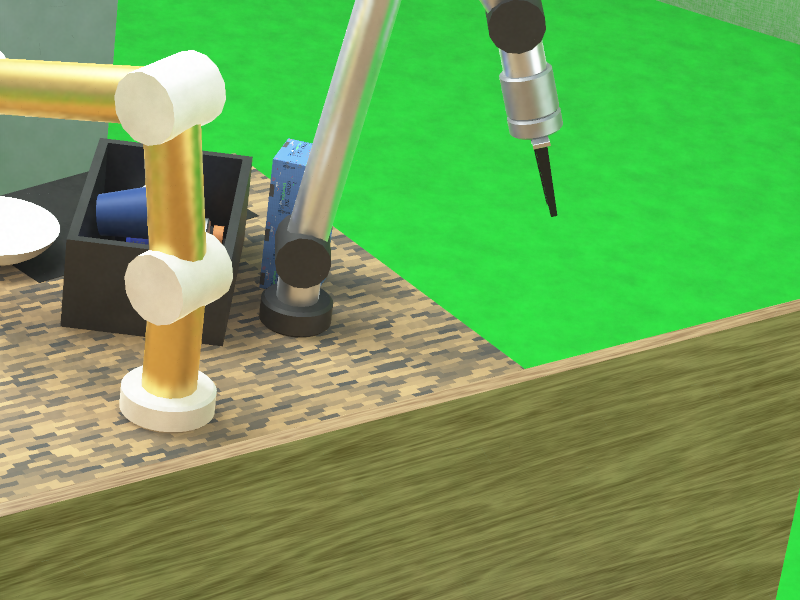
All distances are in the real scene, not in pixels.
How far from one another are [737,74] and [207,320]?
121.18 inches

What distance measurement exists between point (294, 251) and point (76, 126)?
879 mm

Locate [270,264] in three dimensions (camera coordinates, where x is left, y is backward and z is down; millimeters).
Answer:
(165, -3531, -45)

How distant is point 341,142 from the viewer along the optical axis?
10.960 feet

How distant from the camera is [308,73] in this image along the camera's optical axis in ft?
19.570

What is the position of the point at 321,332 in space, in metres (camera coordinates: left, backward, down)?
(0.098, -3.455, 0.040)

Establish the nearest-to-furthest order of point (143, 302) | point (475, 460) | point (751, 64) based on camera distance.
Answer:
1. point (475, 460)
2. point (143, 302)
3. point (751, 64)

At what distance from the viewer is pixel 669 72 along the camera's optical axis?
244.56 inches

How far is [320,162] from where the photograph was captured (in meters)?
3.355

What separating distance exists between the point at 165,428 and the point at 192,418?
33mm

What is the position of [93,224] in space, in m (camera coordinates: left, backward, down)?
(0.390, -3.536, -0.096)

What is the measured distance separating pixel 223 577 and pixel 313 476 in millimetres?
127

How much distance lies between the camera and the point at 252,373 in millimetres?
3352

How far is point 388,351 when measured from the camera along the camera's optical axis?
3441 millimetres

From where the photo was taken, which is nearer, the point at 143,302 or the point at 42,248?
the point at 143,302

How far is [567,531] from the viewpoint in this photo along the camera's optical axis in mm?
2880

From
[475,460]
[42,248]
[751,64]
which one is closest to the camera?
[475,460]

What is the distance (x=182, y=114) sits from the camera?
9.978 ft

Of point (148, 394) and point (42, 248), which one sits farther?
point (42, 248)

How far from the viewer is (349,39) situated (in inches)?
129.52

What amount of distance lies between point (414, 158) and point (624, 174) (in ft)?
1.427

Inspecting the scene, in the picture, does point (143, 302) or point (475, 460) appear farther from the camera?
point (143, 302)

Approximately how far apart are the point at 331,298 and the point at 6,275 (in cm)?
41.2
